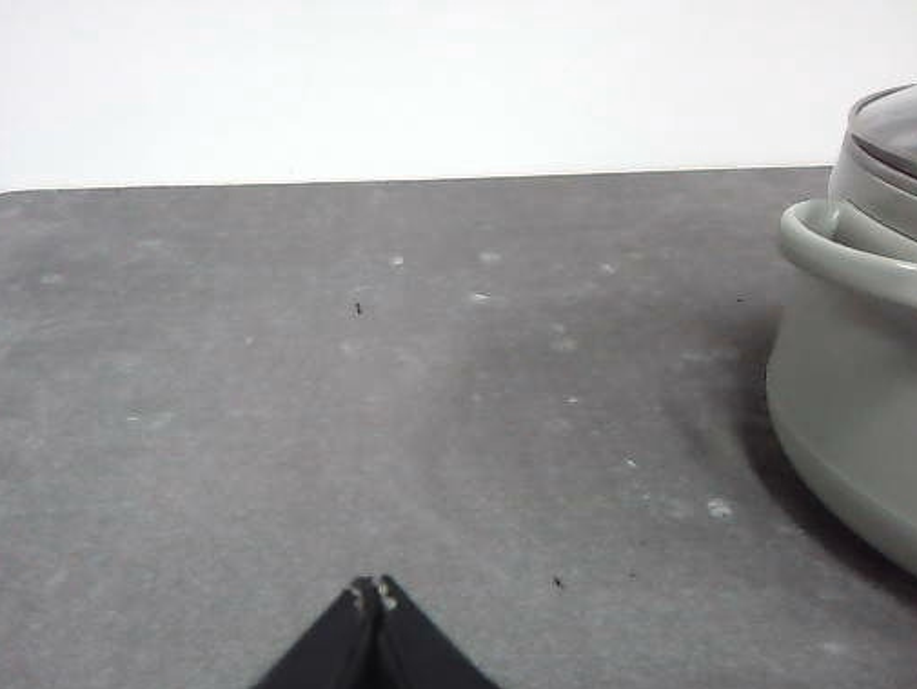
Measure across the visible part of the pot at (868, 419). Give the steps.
Physical size ≈ 16.7 cm
Edge pixels: (853, 106), (853, 531)
Apparent size = 531 - 106 = 425 px
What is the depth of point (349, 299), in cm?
53.4
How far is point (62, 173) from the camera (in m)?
0.728
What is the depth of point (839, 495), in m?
0.309
